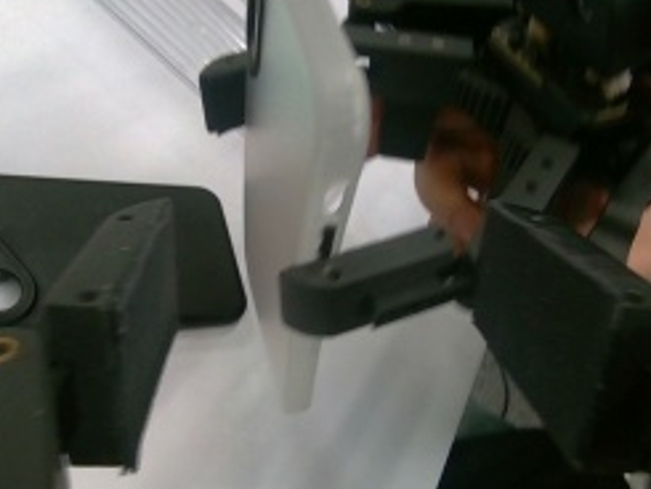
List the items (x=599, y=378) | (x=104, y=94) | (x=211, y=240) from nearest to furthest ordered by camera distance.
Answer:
1. (x=599, y=378)
2. (x=211, y=240)
3. (x=104, y=94)

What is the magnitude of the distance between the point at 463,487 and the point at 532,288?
0.884 ft

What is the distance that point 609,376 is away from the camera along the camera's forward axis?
76 mm

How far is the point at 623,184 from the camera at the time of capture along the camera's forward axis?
164 mm

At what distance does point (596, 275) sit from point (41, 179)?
0.798ft

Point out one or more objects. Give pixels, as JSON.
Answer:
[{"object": "case", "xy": [298, 184]}]

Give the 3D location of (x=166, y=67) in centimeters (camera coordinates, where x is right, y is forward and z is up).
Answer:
(-9.9, 34.7, 10.9)

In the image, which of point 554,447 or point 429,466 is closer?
point 429,466

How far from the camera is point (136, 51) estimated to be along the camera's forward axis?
1.116ft

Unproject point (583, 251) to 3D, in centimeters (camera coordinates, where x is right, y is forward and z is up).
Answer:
(3.6, 8.6, -0.1)

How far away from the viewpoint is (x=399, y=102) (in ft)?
0.655

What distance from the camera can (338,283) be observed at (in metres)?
0.127

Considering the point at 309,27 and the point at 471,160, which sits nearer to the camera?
the point at 309,27

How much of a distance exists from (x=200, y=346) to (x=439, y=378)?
0.148 m

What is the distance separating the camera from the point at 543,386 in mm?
87

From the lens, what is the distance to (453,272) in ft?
0.465

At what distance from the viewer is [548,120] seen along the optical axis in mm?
167

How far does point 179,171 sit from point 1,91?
0.098 meters
